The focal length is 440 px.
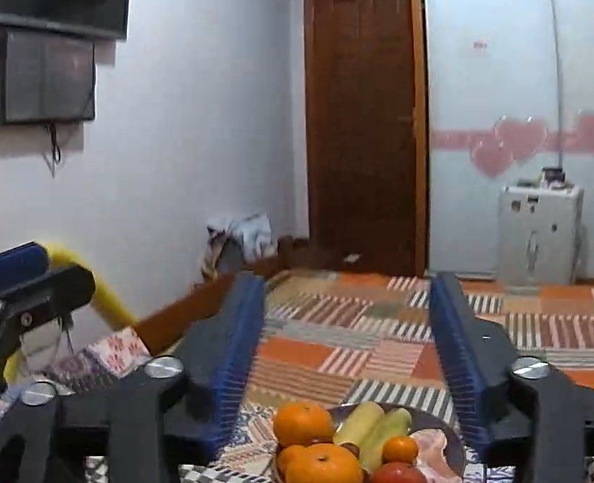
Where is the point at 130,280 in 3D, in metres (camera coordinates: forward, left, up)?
(1.770, 0.703, -0.178)

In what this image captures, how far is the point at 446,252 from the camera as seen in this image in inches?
88.97

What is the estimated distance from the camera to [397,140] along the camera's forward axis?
278.5 cm

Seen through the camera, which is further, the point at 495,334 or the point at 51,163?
the point at 51,163

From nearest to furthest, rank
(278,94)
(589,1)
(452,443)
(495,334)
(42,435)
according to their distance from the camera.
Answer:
(42,435) → (495,334) → (452,443) → (589,1) → (278,94)

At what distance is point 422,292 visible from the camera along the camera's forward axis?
4.540ft

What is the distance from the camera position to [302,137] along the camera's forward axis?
10.117 feet

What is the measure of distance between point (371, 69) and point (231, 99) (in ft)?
3.35

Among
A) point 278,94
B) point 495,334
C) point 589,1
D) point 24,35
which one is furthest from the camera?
point 278,94

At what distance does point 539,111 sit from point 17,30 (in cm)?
225.6

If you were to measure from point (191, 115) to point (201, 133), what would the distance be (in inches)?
4.58

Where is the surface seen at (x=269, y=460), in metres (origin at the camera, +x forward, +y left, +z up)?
(0.456, 0.036, -0.250)

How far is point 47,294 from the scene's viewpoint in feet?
0.50

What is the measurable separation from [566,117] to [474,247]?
83.4 cm

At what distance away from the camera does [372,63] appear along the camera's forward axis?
2.74 meters

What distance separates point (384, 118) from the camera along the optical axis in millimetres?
2791

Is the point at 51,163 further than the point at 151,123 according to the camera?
No

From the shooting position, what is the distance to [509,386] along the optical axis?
0.245ft

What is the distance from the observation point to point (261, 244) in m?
2.25

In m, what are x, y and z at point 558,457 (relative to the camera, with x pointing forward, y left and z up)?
(0.054, -0.039, -0.036)

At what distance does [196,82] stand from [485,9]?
153.0 centimetres

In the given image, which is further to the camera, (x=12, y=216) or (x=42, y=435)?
(x=12, y=216)

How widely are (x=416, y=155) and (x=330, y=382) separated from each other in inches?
60.53
